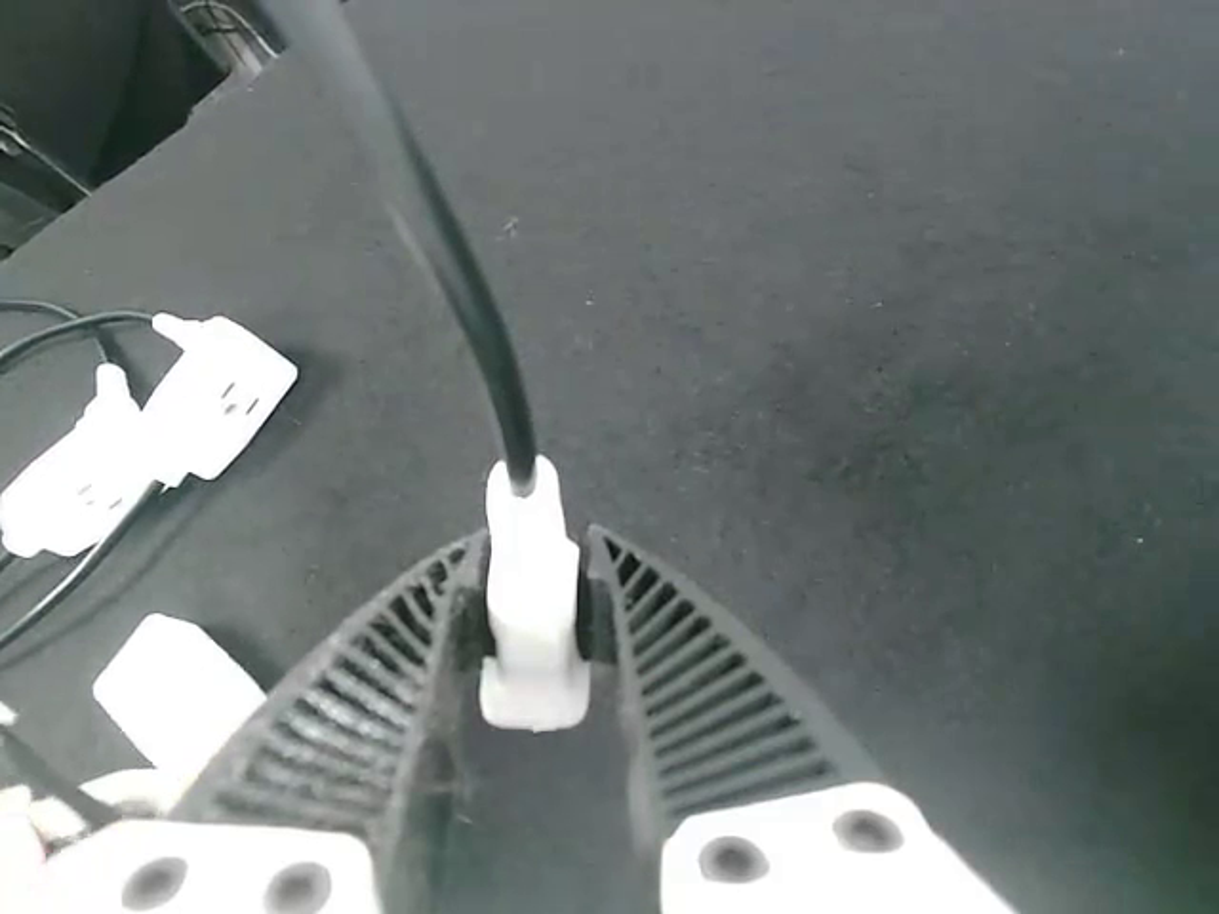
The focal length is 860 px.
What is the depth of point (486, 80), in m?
0.324
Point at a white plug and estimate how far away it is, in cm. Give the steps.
Pixel: (526, 589)
Endpoints: (486, 595), (576, 595)
Span in the image = 576 − 486 = 90 px
Physical span ≈ 1.3 cm
Depth = focal length × physical span ÷ span in the image = 860 × 1.3 ÷ 90 = 12.4 cm
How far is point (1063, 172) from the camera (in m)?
0.240
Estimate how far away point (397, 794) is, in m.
0.083
